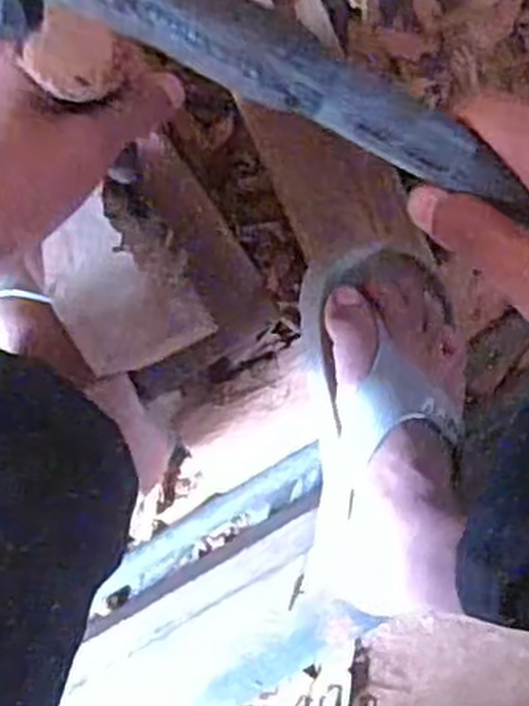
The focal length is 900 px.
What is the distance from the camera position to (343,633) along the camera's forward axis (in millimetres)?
750

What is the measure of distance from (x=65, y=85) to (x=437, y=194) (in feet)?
0.620

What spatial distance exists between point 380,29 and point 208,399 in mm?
320

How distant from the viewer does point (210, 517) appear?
74.4 centimetres

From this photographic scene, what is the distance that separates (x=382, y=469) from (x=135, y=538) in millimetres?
238

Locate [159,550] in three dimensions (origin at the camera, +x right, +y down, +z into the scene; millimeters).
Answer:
(-82, 162, 746)

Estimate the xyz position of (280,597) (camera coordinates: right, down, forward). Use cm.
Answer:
(1.5, 20.6, 75.5)

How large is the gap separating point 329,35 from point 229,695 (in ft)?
1.810

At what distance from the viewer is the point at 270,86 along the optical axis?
0.311 metres

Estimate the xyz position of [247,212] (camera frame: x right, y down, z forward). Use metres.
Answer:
(-0.011, -0.107, 0.712)

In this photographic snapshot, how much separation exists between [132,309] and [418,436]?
20.8 centimetres

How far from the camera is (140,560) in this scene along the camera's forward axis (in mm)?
752

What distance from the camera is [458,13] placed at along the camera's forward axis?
709 mm

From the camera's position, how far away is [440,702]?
0.754 meters

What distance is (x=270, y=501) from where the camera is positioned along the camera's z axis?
739 millimetres

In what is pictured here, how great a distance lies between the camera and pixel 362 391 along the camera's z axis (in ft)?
1.986

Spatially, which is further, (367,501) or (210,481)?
(210,481)

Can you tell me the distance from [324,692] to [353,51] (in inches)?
20.80

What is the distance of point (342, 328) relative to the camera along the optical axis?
616mm
